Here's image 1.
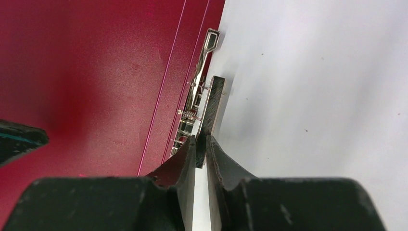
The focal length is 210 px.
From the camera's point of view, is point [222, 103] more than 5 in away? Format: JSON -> {"result": true}
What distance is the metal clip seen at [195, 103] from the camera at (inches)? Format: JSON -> {"result_in": 6.5}
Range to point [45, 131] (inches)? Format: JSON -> {"result_in": 7.7}
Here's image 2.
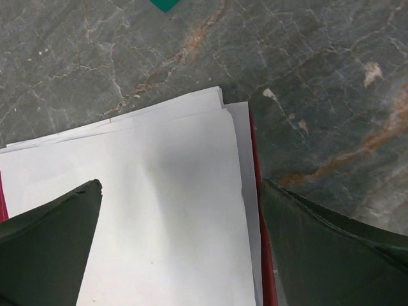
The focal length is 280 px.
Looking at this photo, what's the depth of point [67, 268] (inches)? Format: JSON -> {"result_in": 4.0}
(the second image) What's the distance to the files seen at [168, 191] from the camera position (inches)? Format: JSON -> {"result_in": 6.9}
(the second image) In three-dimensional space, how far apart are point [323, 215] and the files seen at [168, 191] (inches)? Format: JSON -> {"result_in": 4.0}
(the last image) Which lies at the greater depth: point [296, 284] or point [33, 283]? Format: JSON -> {"result": "point [296, 284]"}
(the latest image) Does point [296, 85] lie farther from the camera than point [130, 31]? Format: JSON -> {"result": false}
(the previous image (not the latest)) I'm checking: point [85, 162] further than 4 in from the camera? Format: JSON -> {"result": true}
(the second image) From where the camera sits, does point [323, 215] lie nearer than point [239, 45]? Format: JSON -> {"result": true}
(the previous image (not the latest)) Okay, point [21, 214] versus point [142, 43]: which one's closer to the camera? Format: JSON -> {"result": "point [21, 214]"}
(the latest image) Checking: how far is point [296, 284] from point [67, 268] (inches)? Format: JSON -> {"result_in": 3.5}
